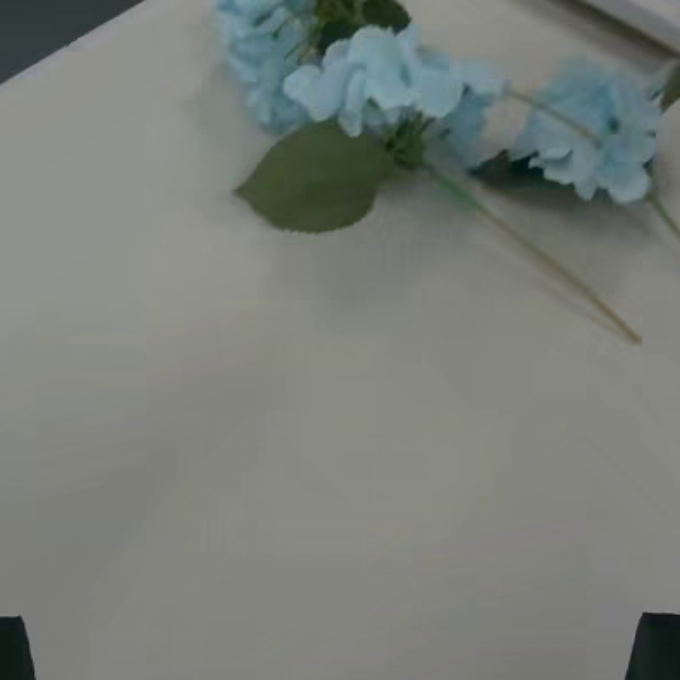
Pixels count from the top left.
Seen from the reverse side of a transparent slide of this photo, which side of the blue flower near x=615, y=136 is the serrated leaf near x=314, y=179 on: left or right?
right
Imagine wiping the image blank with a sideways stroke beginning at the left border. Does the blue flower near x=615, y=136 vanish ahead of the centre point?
no
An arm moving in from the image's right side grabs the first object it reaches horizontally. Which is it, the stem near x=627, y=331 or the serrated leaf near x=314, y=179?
the stem
